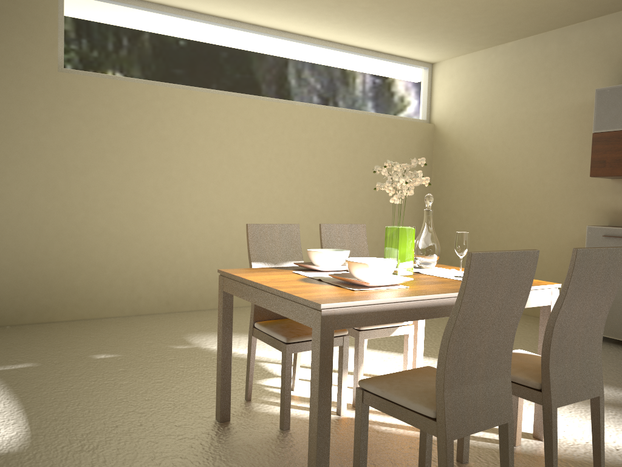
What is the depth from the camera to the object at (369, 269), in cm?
242.9
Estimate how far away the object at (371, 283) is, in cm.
243.1
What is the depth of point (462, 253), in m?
2.724
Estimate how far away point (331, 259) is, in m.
2.839
